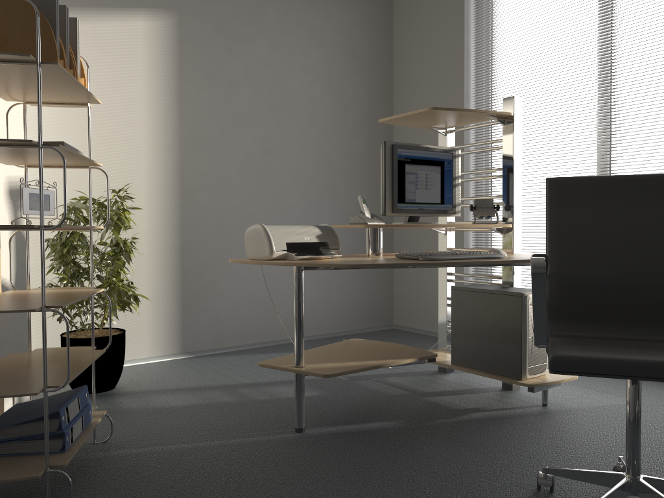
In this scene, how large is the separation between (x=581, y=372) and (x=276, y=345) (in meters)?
3.05

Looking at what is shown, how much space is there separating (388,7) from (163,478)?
428cm

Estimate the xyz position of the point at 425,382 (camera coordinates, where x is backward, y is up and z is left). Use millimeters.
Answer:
(-3241, -755, -528)

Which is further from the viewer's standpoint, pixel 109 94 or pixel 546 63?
pixel 546 63

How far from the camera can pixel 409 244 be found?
16.1 ft

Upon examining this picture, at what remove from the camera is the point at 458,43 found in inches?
174

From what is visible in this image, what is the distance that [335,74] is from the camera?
4.65 metres

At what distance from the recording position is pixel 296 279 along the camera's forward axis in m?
2.43

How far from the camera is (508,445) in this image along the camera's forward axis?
2290 millimetres

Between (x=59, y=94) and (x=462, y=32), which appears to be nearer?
(x=59, y=94)

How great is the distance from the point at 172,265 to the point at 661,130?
10.3ft

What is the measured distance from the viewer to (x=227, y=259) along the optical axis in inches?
162

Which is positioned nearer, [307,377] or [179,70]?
[307,377]

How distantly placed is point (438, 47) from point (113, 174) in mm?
2676

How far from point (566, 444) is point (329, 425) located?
38.5 inches

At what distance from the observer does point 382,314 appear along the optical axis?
16.4 ft

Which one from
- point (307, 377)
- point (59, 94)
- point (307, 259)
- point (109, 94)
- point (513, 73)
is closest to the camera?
point (59, 94)

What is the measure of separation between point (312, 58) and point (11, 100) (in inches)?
106

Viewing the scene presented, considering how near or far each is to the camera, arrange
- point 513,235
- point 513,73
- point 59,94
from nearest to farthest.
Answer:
1. point 59,94
2. point 513,235
3. point 513,73

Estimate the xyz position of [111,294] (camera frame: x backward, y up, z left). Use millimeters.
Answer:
(-3081, -241, 1183)

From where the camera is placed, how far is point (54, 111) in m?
3.43

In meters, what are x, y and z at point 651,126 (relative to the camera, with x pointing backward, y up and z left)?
(-3.47, 0.74, -1.93)

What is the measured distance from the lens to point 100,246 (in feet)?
11.8
